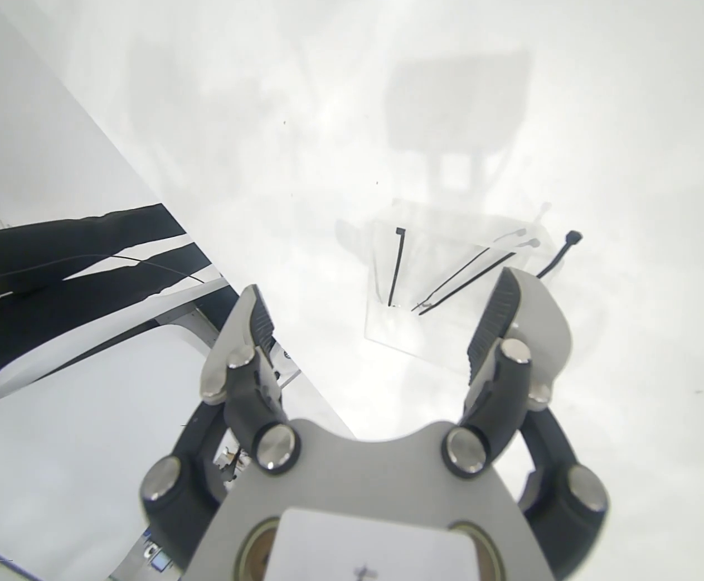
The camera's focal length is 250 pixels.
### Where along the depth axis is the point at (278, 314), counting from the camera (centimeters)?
29 centimeters

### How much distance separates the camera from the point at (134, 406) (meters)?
0.29 meters

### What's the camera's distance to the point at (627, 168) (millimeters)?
100 millimeters

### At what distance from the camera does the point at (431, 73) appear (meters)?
0.12 meters

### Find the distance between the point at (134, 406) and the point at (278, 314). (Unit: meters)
0.17 meters

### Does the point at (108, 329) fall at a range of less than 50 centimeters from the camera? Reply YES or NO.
YES

